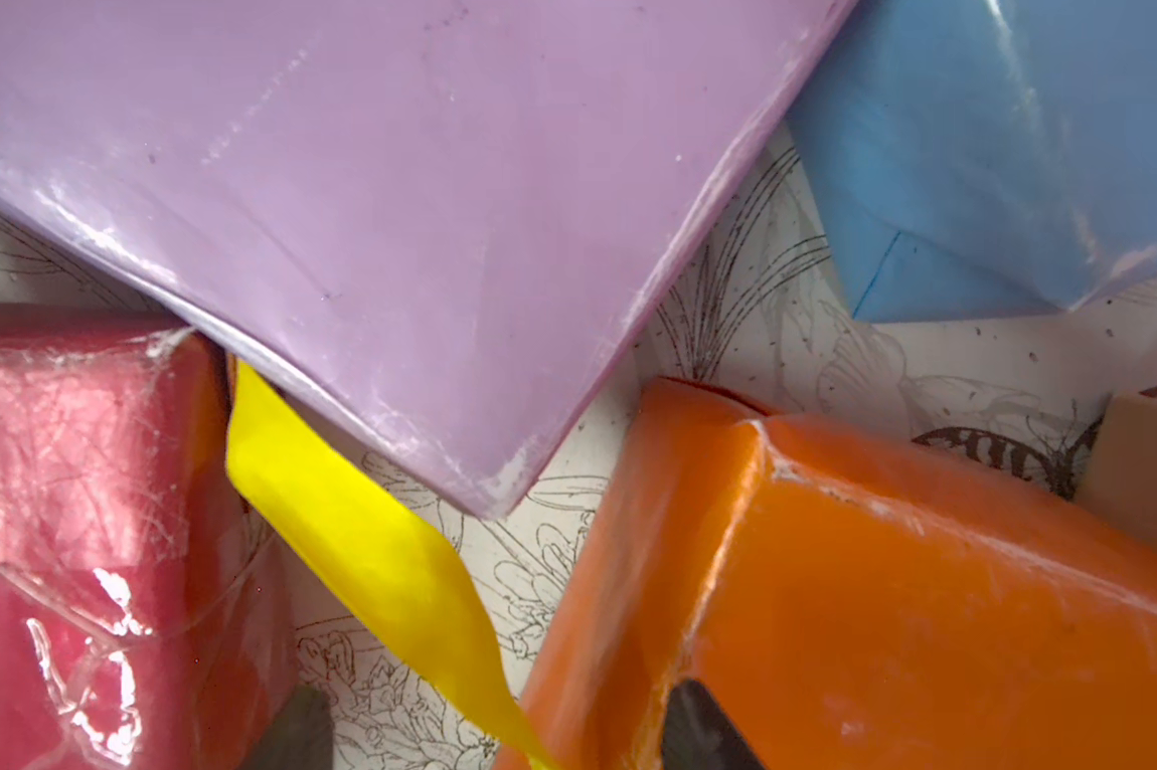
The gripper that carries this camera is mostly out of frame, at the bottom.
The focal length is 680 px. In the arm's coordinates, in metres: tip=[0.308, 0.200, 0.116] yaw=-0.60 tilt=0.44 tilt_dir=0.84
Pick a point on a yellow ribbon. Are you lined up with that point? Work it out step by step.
Yellow ribbon: pixel (382, 556)
Spot straight below the gripper: (494, 660)
Error right in the picture ≈ -0.020 m
Error up in the picture ≈ 0.014 m
Picture right, in the arm's axes = (cos(yaw), sin(yaw)) = (cos(-0.60), sin(-0.60)) = (0.825, -0.565)
Picture up, in the arm's axes = (-sin(yaw), cos(yaw)) = (0.565, 0.825)
Move = error right · picture right + error up · picture up = -0.020 · (0.825, -0.565) + 0.014 · (0.565, 0.825) = (-0.009, 0.023) m
New position = tip + move = (0.308, 0.200) + (-0.009, 0.023) = (0.299, 0.223) m
Length of the move = √((-0.009)² + 0.023²) = 0.025 m
Lined up (within 0.02 m)? 0.025 ≥ 0.02, so no
